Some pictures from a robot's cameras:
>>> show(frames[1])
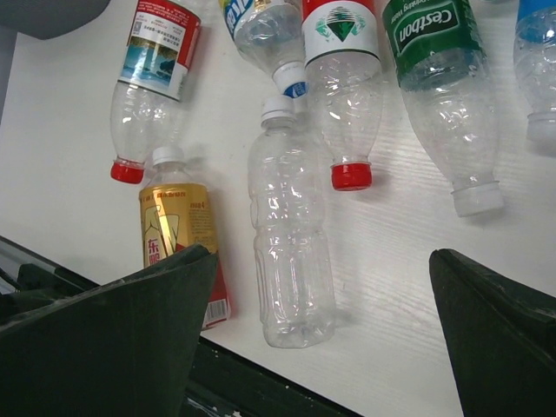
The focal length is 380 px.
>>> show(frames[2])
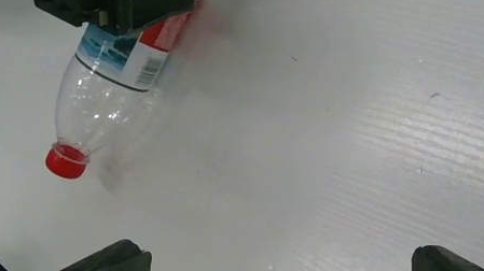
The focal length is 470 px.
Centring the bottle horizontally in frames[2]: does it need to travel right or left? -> right
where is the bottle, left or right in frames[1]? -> right
